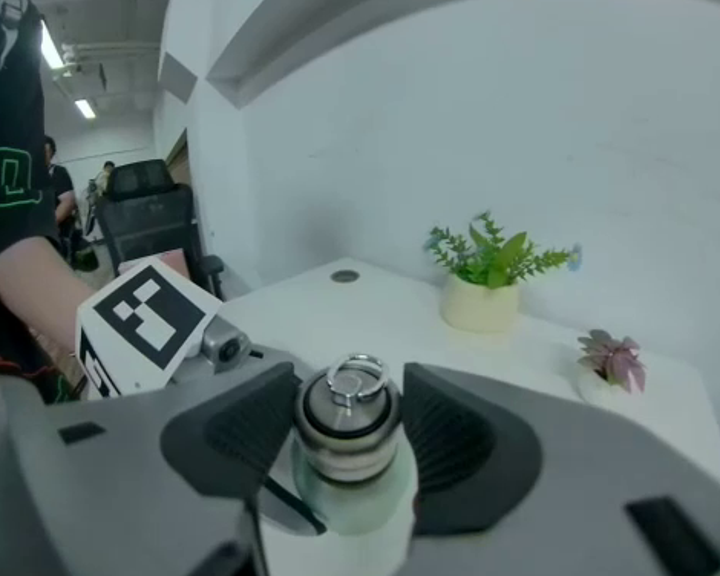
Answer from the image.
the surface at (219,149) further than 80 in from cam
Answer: no
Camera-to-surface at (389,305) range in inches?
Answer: around 17.0 in
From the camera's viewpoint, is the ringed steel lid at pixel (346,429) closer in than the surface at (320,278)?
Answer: yes
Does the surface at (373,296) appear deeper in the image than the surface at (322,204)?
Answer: no
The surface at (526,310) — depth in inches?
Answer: around 15.0 in
